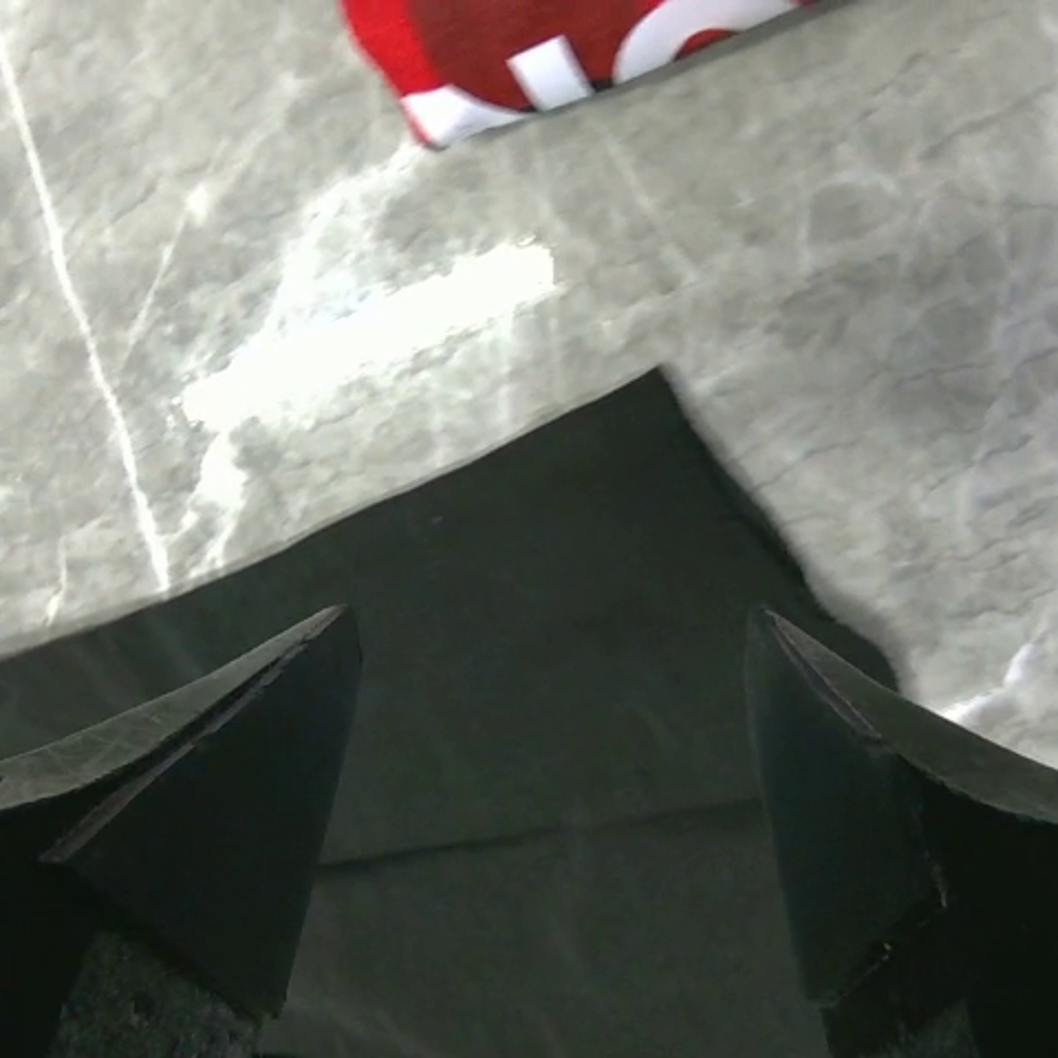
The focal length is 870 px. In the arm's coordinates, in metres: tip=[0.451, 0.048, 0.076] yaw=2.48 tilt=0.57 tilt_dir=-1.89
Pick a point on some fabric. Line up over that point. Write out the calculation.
Fabric: at (468, 67)
Where the gripper would land: (616, 516)
Error right in the picture: about -0.020 m
Error up in the picture: about 0.092 m
Picture right, in the arm's axes = (cos(yaw), sin(yaw)) = (cos(2.48), sin(2.48)) = (-0.789, 0.614)
Picture up, in the arm's axes = (-sin(yaw), cos(yaw)) = (-0.614, -0.789)
Move = error right * picture right + error up * picture up = -0.020 * (-0.789, 0.614) + 0.092 * (-0.614, -0.789) = (-0.041, -0.085) m
Goal = tip + move = (0.451, 0.048) + (-0.041, -0.085) = (0.410, -0.037) m
Length of the move = sqrt((-0.041)^2 + (-0.085)^2) = 0.094 m
Lined up before moving (within 0.02 m)? 0.094 >= 0.02, so no
